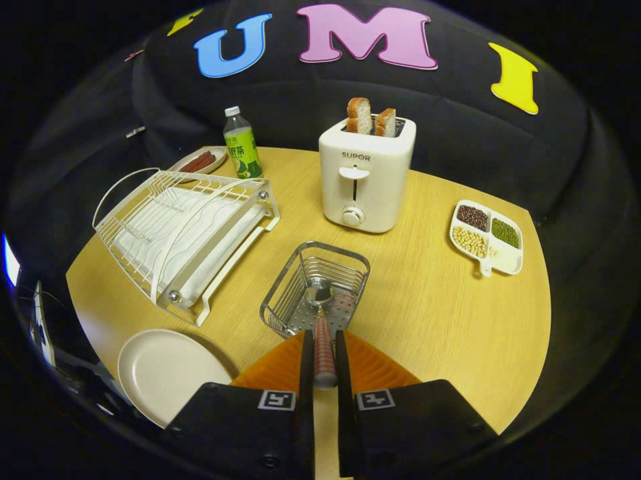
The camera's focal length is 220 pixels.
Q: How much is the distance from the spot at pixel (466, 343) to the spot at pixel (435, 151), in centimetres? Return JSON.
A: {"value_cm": 53.2}
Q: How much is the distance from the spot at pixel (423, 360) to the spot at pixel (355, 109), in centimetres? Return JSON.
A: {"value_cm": 38.6}
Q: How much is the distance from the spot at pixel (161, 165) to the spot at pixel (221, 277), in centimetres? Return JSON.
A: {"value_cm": 97.9}
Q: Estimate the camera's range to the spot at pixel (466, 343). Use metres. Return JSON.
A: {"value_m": 0.192}
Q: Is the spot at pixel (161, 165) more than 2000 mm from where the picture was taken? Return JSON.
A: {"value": false}
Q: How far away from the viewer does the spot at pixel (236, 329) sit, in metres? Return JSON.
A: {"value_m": 0.238}
